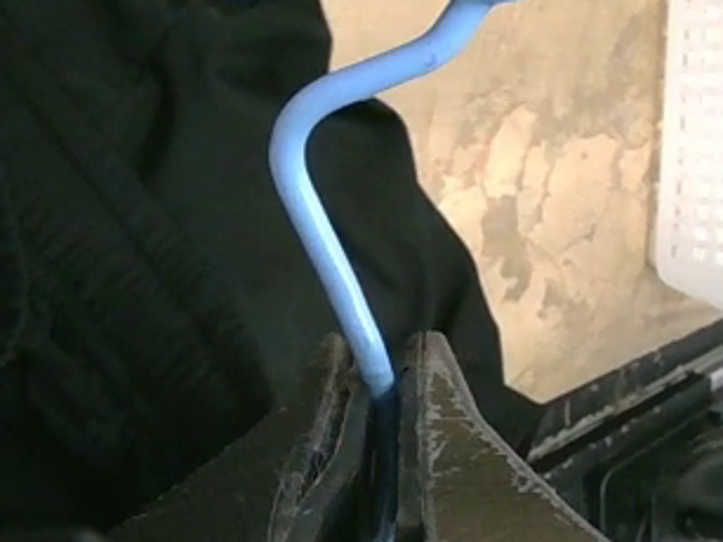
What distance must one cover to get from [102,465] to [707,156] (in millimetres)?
318

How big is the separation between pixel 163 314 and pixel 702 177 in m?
0.300

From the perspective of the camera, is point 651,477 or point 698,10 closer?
point 698,10

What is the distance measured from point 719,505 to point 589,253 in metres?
0.282

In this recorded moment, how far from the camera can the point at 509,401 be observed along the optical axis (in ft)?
1.302

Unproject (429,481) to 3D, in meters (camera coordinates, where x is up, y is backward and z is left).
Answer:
(-0.018, -0.090, -0.006)

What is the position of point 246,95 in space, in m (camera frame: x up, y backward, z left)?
(0.049, -0.279, 0.031)

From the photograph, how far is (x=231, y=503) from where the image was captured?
0.283 feet

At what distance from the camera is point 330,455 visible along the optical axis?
0.098m

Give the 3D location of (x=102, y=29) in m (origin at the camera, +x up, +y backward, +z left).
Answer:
(0.063, -0.263, 0.066)

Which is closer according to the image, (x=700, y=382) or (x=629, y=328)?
(x=629, y=328)

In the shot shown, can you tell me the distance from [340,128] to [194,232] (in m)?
0.076

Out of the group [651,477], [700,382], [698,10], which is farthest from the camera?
[700,382]

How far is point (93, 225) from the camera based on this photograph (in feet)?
0.847

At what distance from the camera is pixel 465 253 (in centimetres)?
37.9

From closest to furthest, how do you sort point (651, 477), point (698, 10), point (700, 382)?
point (698, 10) → point (651, 477) → point (700, 382)

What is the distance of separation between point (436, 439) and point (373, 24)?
27.2 centimetres

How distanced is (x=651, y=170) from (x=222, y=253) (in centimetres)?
28.1

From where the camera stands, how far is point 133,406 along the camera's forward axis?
0.275 metres

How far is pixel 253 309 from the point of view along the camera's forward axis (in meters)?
0.301

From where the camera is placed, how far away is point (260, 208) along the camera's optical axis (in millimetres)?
297

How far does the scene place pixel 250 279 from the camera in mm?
301
